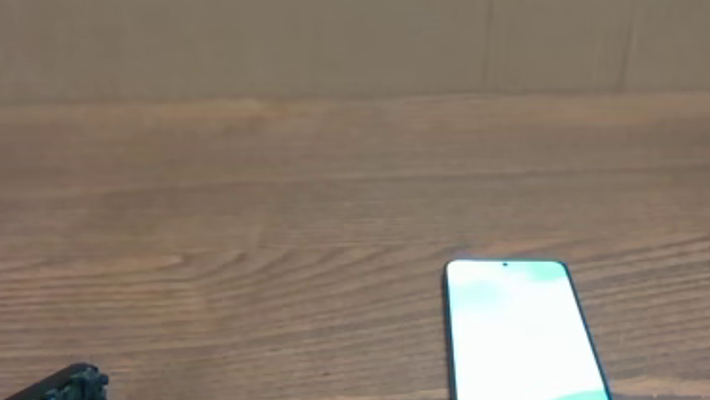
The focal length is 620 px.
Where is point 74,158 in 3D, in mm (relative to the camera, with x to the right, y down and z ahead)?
(-223, -34, 511)

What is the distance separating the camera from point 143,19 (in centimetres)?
57.4

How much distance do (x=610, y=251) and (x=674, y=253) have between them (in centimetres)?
4.2

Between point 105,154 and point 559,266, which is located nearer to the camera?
point 559,266

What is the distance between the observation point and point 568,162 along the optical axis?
490mm

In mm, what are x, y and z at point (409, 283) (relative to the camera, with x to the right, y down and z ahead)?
(33, 50, 371)

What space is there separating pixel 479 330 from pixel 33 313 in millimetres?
247

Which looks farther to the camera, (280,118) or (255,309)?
(280,118)

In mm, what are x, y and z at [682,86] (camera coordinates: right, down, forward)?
(345, -120, 618)

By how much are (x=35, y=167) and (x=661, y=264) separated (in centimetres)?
46.5

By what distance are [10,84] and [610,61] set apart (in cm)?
58.3

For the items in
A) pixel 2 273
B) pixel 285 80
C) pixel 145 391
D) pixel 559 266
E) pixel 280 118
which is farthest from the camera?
pixel 285 80

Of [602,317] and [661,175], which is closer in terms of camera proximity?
[602,317]

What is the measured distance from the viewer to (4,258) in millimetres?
403

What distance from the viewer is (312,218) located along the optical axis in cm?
43.2

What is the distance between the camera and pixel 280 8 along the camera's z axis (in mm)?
571

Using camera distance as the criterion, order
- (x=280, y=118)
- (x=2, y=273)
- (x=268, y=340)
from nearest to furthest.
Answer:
(x=268, y=340) → (x=2, y=273) → (x=280, y=118)

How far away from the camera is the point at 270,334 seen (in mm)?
340

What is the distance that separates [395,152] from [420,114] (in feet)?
0.255

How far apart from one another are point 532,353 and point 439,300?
6.7cm

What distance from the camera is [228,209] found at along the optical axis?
444mm

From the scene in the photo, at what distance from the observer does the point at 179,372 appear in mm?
320

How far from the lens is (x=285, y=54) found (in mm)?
593
